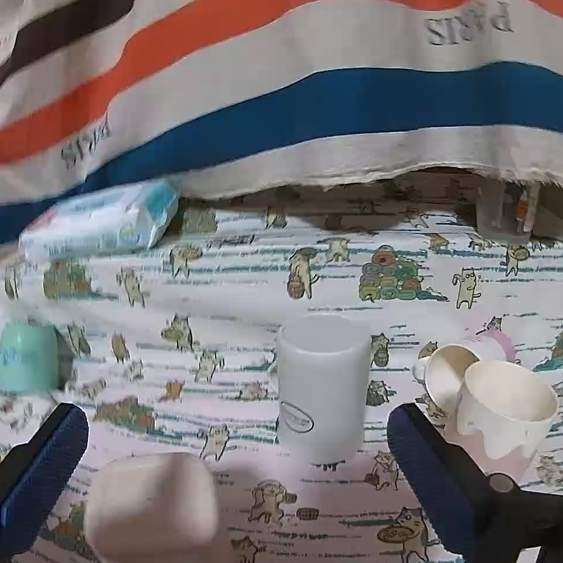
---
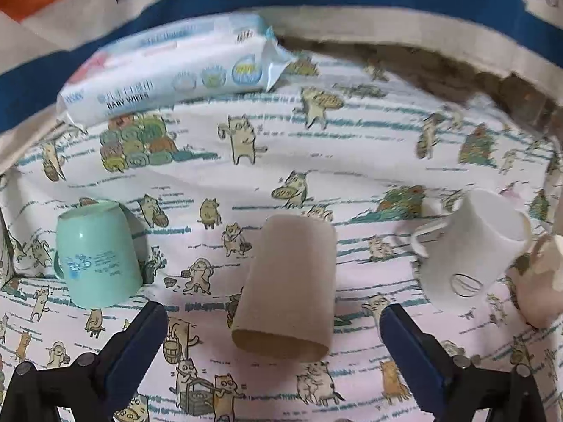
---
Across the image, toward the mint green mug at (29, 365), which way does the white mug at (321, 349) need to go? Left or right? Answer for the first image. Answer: left
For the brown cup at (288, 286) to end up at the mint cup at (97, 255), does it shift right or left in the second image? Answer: left
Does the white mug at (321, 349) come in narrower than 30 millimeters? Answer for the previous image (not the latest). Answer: no
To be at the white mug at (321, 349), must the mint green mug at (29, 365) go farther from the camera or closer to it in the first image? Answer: closer
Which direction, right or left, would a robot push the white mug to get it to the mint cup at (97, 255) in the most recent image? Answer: left
